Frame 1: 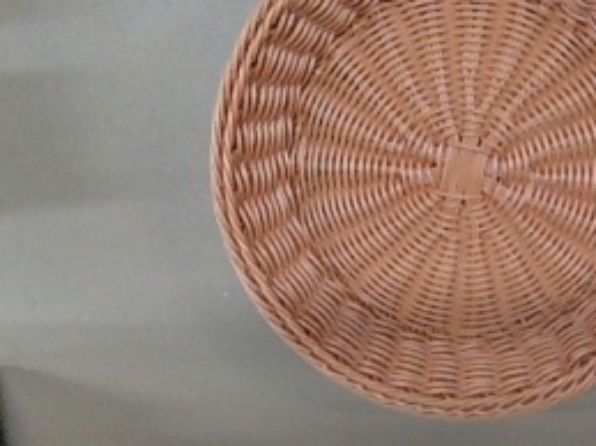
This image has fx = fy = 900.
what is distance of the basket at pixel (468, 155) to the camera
55.1 centimetres.
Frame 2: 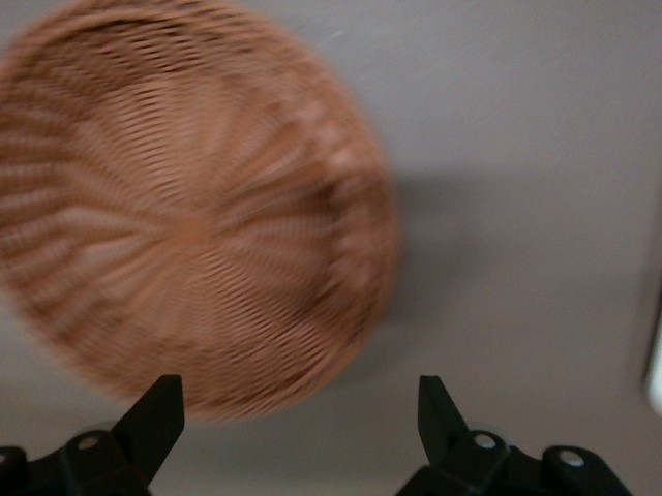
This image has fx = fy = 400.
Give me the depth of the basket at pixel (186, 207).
30.5 centimetres.
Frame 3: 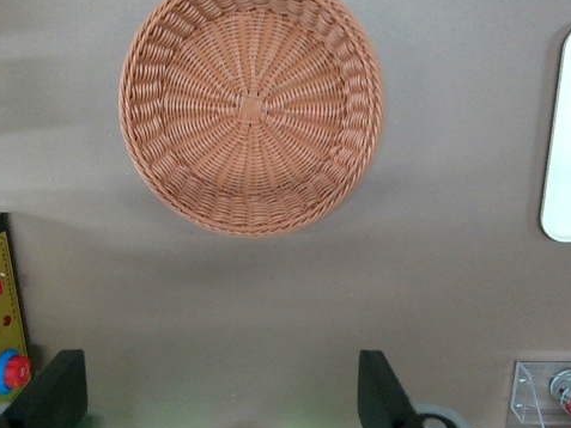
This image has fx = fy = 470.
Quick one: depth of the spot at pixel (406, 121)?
It's about 56.9 centimetres away.
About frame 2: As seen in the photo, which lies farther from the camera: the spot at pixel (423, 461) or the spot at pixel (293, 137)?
The spot at pixel (423, 461) sits farther back.
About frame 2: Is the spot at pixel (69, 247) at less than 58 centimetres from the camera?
yes
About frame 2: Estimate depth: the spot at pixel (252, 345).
About 33.5 centimetres.
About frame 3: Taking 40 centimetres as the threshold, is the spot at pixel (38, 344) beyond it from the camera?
yes
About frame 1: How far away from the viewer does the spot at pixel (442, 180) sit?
The depth is 55.8 centimetres.
